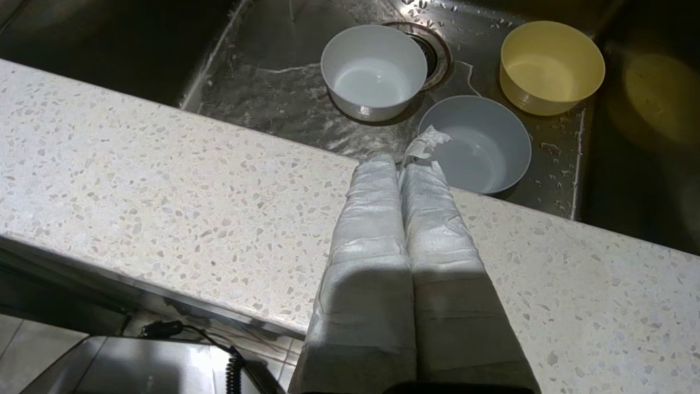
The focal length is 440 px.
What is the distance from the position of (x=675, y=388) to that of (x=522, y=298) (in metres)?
0.078

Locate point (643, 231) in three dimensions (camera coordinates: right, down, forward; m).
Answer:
(0.248, 0.029, 0.365)

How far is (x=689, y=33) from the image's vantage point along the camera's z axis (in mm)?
368

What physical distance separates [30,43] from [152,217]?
20.8 centimetres

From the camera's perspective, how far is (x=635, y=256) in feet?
0.749

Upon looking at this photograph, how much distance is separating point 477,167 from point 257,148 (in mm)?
307

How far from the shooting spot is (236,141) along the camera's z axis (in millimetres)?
252

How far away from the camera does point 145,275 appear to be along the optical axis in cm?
21.7

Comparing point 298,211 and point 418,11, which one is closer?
point 298,211

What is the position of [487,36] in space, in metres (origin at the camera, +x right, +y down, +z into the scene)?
(0.178, -0.208, 0.564)

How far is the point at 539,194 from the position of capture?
493mm

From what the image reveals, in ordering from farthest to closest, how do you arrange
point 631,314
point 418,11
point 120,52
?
1. point 418,11
2. point 120,52
3. point 631,314

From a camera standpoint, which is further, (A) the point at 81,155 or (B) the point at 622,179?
(B) the point at 622,179

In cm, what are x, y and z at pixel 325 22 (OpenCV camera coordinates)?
(-3.2, -22.5, 56.6)

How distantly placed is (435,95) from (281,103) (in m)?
0.186

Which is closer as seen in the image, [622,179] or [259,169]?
[259,169]

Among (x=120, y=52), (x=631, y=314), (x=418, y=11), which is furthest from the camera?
(x=418, y=11)

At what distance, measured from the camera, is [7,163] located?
247mm

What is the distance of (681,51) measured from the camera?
14.70 inches

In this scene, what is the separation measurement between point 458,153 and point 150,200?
347mm

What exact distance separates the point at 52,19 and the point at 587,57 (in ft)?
1.800

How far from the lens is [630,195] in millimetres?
397

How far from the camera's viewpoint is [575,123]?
528 millimetres
